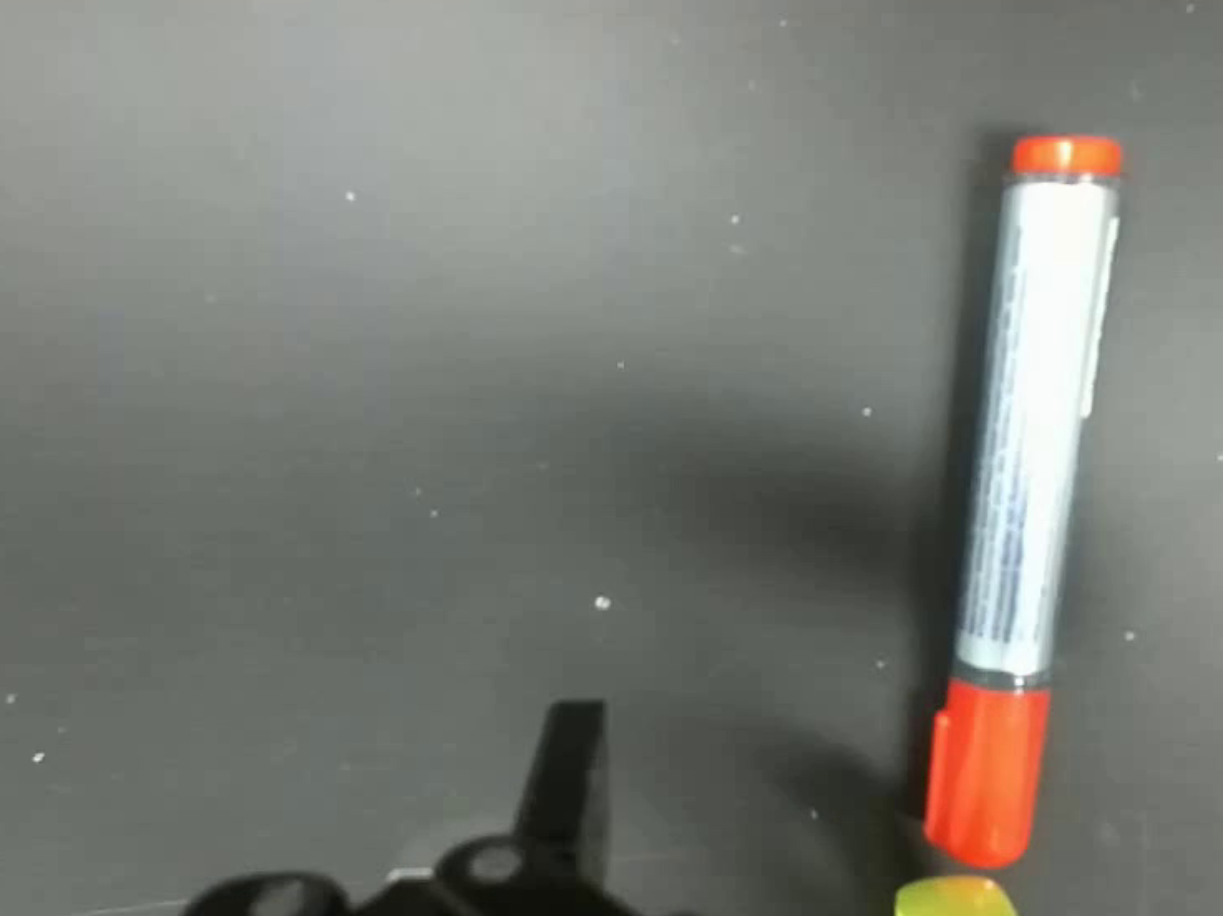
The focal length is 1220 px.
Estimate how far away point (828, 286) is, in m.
0.216
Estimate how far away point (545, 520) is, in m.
0.230
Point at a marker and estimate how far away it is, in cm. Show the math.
Location: (1044, 304)
Edges: (973, 493), (1070, 506)
Span in the image = √((1070 - 973)² + (506 - 493)²) = 98 px
Real span ≈ 1.7 cm
Distance = focal length × real span / span in the image = 1220 × 1.7 / 98 = 21.2 cm
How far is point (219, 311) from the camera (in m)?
0.222
